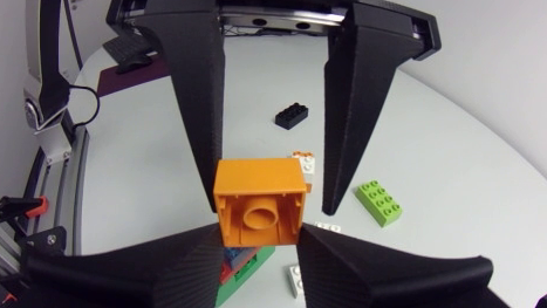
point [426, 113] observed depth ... 55.0 centimeters
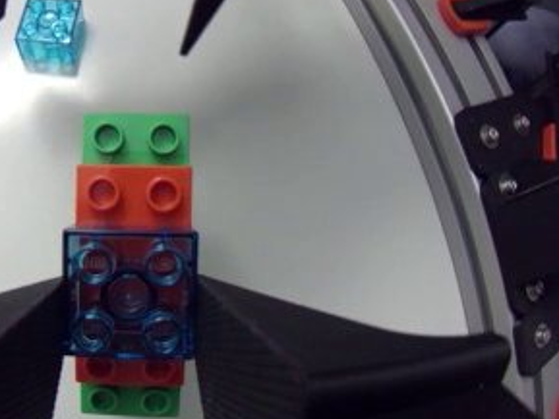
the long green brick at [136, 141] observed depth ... 11.8 centimeters
